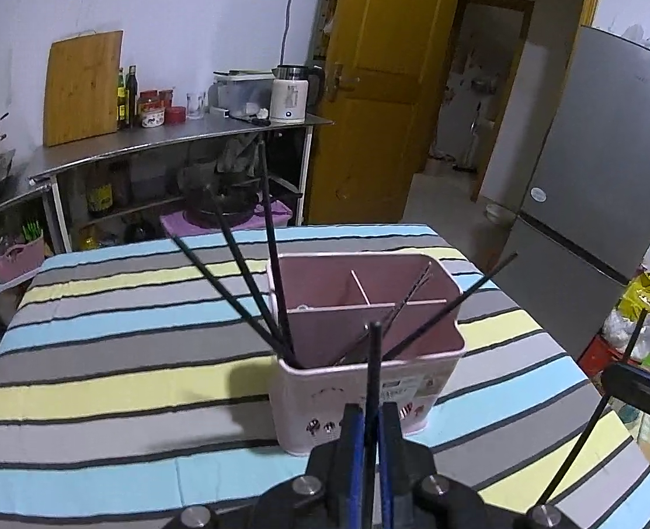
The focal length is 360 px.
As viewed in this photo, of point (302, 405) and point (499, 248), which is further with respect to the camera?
point (499, 248)

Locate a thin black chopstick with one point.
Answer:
(373, 363)

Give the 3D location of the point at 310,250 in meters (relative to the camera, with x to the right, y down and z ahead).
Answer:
(-0.022, -0.023, 0.575)

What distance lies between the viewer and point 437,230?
239.2 centimetres

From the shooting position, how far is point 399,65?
5.370ft

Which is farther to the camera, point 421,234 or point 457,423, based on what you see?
point 421,234

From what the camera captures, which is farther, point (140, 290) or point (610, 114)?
point (610, 114)

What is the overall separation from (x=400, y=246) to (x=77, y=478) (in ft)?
1.90

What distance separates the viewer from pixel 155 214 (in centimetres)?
146.9

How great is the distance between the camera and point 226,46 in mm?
1391

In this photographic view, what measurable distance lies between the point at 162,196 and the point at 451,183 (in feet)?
9.30

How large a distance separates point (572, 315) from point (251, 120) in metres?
1.42

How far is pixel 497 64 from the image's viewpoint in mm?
3054

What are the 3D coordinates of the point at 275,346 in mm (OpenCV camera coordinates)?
(-32, 51, 222)

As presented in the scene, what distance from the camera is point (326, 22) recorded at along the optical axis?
147.6 centimetres

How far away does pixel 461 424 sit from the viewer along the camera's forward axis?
0.31m

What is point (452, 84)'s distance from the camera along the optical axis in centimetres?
331.3

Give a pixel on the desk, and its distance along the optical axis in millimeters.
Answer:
(99, 387), 300 millimeters

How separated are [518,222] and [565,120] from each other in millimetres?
428
